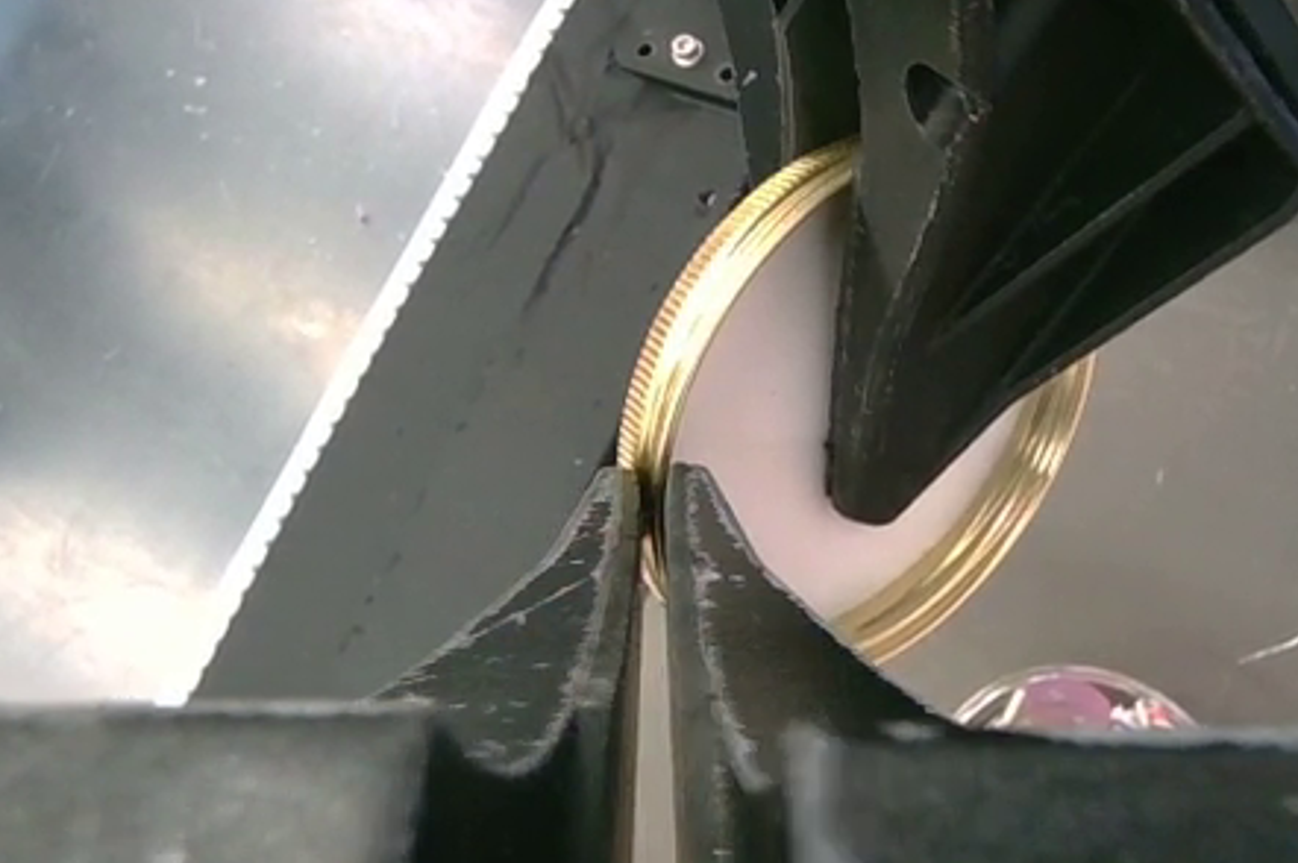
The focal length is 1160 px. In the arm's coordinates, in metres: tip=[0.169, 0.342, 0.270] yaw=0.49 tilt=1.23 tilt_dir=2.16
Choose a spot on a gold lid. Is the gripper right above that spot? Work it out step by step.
Gold lid: at (885, 623)
Spot straight below the gripper: (880, 658)
Offset right in the picture ≈ 0.024 m
Offset up in the picture ≈ -0.010 m (as if seen from straight overhead; perspective puts the point's pixel above the landing spot)
Picture right, in the arm's axes = (cos(yaw), sin(yaw)) = (cos(0.49), sin(0.49)) = (0.882, 0.471)
Picture up, in the arm's axes = (-sin(yaw), cos(yaw)) = (-0.471, 0.882)
Move = offset right × picture right + offset up × picture up = 0.024 × (0.882, 0.471) + (-0.010) × (-0.471, 0.882) = (0.026, 0.002) m
Goal = tip + move = (0.169, 0.342) + (0.026, 0.002) = (0.195, 0.344) m
Distance to move = √(0.026² + 0.002²) = 0.026 m
Lined up (within 0.02 m)? 0.026 ≥ 0.02, so no
